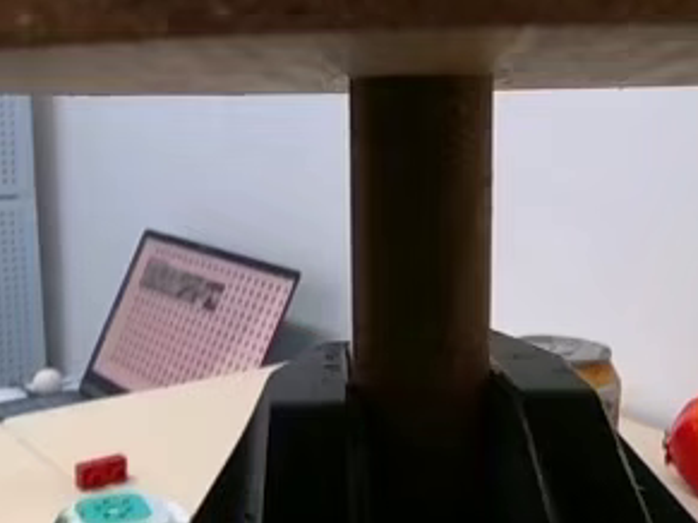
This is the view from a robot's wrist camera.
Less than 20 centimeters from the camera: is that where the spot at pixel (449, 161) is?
Yep.

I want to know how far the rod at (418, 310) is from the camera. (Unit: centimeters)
Roughly 7.8 centimeters.

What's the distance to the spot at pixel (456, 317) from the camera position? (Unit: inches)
Roughly 3.1 inches.

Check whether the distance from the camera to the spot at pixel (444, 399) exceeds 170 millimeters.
Nope.

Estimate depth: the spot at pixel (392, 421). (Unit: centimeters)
Roughly 8.0 centimeters.

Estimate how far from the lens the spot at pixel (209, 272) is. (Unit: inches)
Roughly 48.6 inches.

